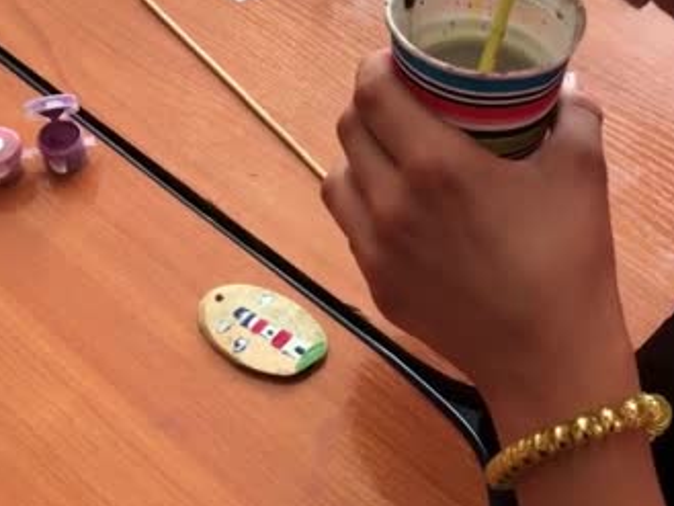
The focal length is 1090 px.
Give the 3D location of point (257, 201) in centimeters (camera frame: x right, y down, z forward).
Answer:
(-5, -3, 66)

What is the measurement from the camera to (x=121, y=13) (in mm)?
772

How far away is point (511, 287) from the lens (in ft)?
1.56

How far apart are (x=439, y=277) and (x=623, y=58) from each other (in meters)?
0.34

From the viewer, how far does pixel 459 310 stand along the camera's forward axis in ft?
1.60

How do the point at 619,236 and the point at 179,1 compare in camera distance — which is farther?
the point at 179,1

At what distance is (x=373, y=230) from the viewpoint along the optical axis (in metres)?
0.50

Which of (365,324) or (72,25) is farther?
(72,25)

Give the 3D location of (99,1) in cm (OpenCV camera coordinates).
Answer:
(-17, -18, 78)

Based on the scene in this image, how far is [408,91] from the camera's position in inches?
18.3

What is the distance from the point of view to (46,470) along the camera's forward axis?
0.53 metres

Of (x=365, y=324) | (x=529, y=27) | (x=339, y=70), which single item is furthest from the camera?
(x=339, y=70)

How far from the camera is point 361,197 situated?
1.66ft

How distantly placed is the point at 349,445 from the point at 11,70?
0.35 m

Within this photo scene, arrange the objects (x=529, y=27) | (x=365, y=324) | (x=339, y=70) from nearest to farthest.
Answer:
(x=529, y=27)
(x=365, y=324)
(x=339, y=70)

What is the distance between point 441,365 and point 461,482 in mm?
70

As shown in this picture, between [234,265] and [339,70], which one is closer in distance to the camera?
[234,265]

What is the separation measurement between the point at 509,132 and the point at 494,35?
4 centimetres

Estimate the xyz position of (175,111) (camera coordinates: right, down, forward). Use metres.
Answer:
(-0.10, -0.09, 0.71)

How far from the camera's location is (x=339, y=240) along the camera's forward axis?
2.09 ft

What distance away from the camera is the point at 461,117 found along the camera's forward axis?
45 cm

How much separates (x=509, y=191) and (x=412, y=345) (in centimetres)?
15

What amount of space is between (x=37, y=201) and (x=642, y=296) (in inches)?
13.9
